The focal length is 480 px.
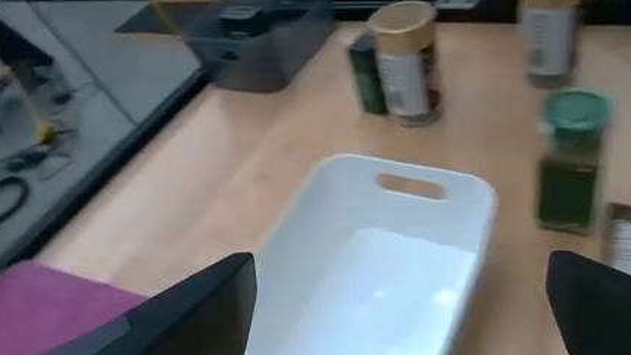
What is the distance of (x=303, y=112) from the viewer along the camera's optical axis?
22.73 inches

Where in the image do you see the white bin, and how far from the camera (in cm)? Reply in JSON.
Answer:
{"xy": [377, 293], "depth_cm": 36.8}

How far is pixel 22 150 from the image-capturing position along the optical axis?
2.50 meters

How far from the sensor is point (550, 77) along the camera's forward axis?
464 millimetres

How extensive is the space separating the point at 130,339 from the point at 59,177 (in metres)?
2.47

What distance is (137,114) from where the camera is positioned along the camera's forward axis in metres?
2.48

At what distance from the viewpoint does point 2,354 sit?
0.41m

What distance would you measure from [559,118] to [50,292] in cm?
45.6

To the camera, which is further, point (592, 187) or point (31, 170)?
point (31, 170)

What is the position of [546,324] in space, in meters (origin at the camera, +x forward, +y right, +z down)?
(0.311, 0.159, 0.101)

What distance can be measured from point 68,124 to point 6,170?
36.7 cm

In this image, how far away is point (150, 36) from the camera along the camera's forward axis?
3161 millimetres

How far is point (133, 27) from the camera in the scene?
131.01 inches

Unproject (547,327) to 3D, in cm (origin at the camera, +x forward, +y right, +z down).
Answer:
(30.9, 15.9, 10.2)

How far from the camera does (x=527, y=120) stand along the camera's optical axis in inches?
18.08

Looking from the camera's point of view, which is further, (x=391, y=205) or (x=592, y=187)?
(x=391, y=205)

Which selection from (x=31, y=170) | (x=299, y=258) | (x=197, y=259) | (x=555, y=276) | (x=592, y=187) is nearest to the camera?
(x=555, y=276)

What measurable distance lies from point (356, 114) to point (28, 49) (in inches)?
122.50
